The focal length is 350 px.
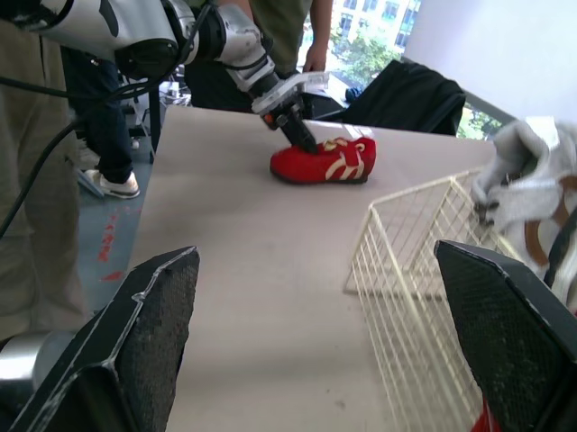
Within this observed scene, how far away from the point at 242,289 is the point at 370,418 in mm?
153

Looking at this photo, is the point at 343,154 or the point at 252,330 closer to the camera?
the point at 252,330

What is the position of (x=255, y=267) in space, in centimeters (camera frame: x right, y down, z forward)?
(-3.3, 5.1, 35.9)

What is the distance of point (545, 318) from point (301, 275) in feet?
0.99

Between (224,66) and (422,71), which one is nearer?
(224,66)

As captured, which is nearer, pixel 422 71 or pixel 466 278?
pixel 466 278

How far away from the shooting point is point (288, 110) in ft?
1.55

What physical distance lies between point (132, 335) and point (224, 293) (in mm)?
270

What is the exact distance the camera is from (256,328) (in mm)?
304

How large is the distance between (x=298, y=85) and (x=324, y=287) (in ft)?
0.88

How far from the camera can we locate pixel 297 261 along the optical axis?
0.38 meters

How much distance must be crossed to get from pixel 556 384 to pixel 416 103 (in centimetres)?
95.7

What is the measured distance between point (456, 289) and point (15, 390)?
345mm

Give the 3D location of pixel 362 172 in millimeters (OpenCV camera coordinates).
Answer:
(108, -65, 508)

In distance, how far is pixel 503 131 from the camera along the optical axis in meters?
0.24

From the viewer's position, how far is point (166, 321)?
0.08 m

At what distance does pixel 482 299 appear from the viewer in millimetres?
78

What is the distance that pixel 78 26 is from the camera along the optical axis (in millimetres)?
277

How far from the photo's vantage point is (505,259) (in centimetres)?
8.0

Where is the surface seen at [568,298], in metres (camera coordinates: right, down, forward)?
(0.181, 0.052, 0.224)

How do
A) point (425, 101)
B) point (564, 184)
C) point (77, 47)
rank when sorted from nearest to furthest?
1. point (564, 184)
2. point (77, 47)
3. point (425, 101)

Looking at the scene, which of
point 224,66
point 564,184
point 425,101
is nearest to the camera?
point 564,184

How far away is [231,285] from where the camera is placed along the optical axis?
0.34 m
